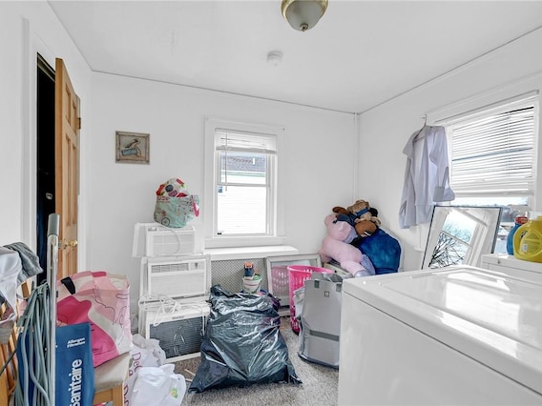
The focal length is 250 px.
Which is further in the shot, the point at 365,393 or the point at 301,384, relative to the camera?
the point at 301,384

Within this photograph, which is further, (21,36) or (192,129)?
(192,129)

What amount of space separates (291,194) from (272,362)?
194 cm

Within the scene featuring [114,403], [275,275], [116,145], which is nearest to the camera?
[114,403]

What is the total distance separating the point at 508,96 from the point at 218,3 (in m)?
2.21

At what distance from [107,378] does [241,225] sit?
6.93ft

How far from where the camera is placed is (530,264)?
129cm

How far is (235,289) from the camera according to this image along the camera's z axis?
2762 millimetres

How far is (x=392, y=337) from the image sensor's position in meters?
0.61

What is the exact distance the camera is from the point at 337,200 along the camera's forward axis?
349 centimetres

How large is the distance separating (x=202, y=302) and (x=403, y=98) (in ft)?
9.79

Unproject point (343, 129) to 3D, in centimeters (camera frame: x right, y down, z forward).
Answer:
(98, -101, 350)

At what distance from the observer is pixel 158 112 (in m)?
2.61

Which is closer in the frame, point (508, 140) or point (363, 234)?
point (508, 140)

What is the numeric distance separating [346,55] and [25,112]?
2204 millimetres

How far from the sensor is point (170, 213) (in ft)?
7.60

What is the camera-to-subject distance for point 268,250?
294 centimetres

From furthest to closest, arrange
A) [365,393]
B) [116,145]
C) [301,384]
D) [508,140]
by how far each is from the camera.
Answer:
[116,145] > [508,140] > [301,384] > [365,393]

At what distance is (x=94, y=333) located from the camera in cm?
115

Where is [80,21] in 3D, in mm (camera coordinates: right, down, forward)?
(-1315, -1251, 1684)

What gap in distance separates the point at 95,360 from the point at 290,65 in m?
2.45

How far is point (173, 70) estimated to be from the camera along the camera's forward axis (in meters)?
2.33

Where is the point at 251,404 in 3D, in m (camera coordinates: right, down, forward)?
(-0.12, 1.24, 1.55)
